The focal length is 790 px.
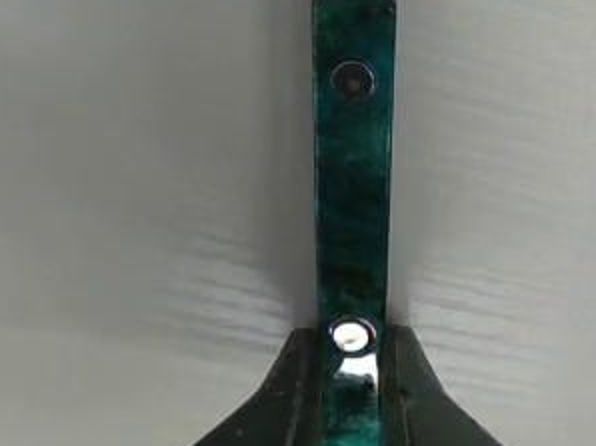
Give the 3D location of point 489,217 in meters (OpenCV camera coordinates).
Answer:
(0.033, -0.001, 0.134)

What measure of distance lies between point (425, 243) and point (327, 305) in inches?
0.81

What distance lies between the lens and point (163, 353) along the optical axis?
0.501ft

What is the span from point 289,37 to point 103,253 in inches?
2.04

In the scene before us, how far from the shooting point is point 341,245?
0.13 meters

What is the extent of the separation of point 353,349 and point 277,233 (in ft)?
0.08

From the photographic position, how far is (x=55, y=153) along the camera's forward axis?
13.2cm

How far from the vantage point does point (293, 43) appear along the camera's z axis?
0.12 meters

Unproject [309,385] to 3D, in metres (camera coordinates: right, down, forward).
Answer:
(0.002, 0.024, 0.115)

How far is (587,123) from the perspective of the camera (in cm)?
12.4

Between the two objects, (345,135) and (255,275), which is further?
(255,275)

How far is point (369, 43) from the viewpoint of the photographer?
0.372ft

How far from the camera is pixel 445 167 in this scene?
130mm

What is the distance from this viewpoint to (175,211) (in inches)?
5.38

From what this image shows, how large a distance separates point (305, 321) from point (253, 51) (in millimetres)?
52

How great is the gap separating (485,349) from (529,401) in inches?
0.69

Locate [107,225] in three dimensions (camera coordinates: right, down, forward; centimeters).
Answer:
(-3.3, 0.0, 13.9)

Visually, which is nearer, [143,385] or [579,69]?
[579,69]

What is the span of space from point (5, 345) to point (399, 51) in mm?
92

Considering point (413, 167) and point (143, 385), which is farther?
point (143, 385)

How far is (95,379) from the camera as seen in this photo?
0.16 m
